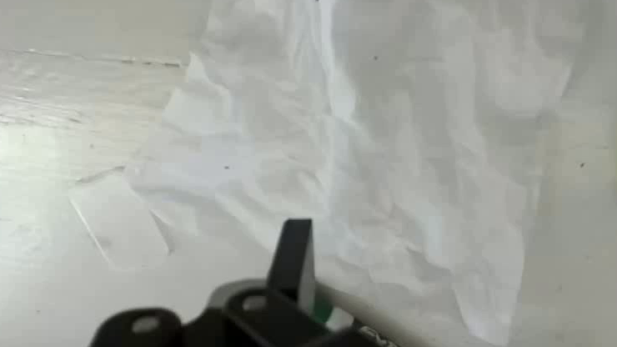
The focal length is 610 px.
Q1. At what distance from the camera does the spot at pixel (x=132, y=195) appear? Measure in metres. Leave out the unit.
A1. 0.330

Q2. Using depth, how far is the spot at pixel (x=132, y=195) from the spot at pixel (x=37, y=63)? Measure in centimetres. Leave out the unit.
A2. 7.8

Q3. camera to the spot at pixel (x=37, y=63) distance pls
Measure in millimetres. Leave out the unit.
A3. 310

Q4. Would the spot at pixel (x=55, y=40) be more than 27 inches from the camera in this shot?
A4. No

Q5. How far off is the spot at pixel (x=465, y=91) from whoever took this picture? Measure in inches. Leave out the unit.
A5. 10.5

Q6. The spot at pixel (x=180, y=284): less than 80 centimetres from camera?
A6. Yes

